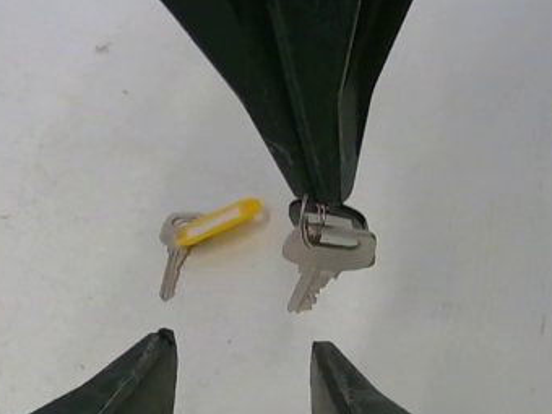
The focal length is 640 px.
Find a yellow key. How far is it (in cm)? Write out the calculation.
Location: (244, 210)
Edges: (175, 241), (261, 202)
Size in the image = sqrt((261 - 175)^2 + (241 - 202)^2) = 94 px
Physical size ≈ 4.9 cm
Depth = focal length * physical size / size in the image = 640 * 4.9 / 94 = 33.4 cm
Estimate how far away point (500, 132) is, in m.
0.349
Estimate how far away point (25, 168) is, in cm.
39.1
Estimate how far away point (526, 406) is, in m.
0.271
